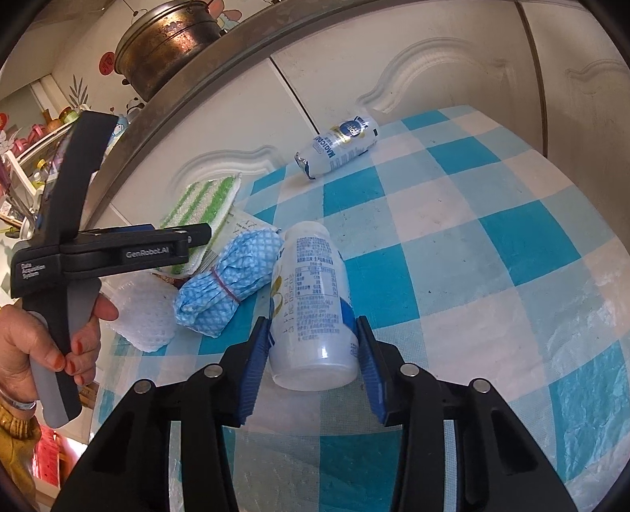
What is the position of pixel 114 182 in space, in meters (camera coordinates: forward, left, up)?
(0.324, 0.364, 0.136)

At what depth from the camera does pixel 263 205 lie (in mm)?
286

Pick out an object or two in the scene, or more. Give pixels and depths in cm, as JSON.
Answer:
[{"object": "rolled blue cloth", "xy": [229, 276], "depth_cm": 16.7}, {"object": "white bottle", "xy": [309, 300], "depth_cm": 10.5}]

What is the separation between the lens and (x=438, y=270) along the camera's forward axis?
13.0cm

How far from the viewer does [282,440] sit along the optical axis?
105 mm

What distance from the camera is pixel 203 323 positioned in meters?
0.17

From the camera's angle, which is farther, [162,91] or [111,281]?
[111,281]

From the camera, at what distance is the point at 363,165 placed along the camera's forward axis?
0.24 meters

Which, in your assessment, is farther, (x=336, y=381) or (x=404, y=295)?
(x=404, y=295)

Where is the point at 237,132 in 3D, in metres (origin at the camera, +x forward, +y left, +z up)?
(0.311, 0.111, 0.177)

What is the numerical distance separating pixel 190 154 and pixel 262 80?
0.522ft

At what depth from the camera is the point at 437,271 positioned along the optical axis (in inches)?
5.12

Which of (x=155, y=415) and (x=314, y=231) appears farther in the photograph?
(x=314, y=231)

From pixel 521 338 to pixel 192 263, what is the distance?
231 mm

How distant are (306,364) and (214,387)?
0.04 metres

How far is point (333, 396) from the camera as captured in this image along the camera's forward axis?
11.2cm

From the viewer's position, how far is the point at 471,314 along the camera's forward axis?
104 millimetres

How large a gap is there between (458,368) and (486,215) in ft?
0.33
